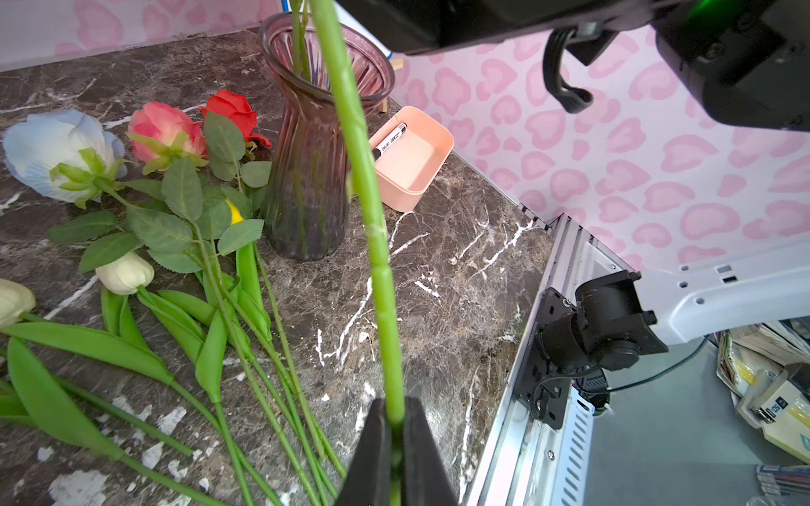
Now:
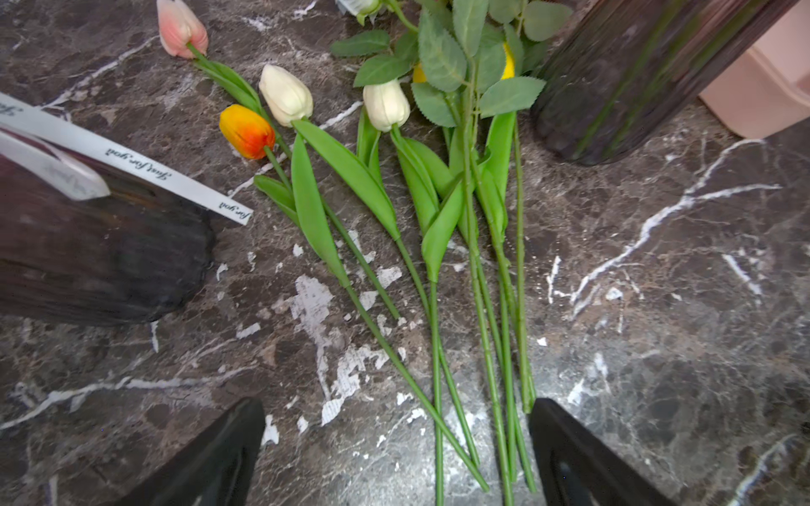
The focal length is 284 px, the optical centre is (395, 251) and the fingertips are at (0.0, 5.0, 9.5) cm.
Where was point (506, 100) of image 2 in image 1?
[239, 238]
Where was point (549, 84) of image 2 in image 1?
[267, 218]
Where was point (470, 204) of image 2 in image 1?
[234, 323]
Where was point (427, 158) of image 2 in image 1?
[183, 301]
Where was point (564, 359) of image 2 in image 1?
[344, 401]
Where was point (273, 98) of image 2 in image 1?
out of view
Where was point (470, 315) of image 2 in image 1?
[262, 411]
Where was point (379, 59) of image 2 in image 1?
[105, 240]
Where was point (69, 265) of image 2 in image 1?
out of view
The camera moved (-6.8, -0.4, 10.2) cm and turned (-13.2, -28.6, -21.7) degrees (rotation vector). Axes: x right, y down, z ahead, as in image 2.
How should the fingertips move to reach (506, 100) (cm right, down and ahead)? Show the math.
In image 1: (239, 238)
Lens distortion: small
Without the rotation = (239, 238) rotated by (13.2, 28.6, 21.7) degrees = (414, 148)
Shift in x = 414 - 506 = -92 px
Pixels from centre = 414 - 395 = 19 px
Depth = (focal length * move right - pixels from centre * move ahead) / shift = (284 * (-6.8) - 19 * 10.2) / (-92) = (-1931.2 - 193.8) / (-92) = -2125 / (-92) = 23.1 cm
Right of the camera ~ 9.0 cm
Down from the camera ~ -11.7 cm
Offset = (right, down, depth) - fingertips = (9.0, -11.7, 23.1) - (0.0, 5.0, 9.5) = (9.0, -16.7, 13.6) cm
Between the fingers? no
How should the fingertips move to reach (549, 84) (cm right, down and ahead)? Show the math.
In image 1: (267, 218)
Lens distortion: small
Without the rotation = (267, 218) rotated by (13.2, 28.6, 21.7) degrees = (444, 135)
Shift in x = 444 - 549 = -105 px
Pixels from centre = 444 - 395 = 49 px
Depth = (focal length * move right - pixels from centre * move ahead) / shift = (284 * (-6.8) - 49 * 10.2) / (-105) = (-1931.2 - 499.8) / (-105) = -2431 / (-105) = 23.2 cm
Right of the camera ~ 12.7 cm
Down from the camera ~ -12.9 cm
Offset = (right, down, depth) - fingertips = (12.7, -12.9, 23.2) - (0.0, 5.0, 9.5) = (12.7, -17.9, 13.7) cm
Between the fingers? no
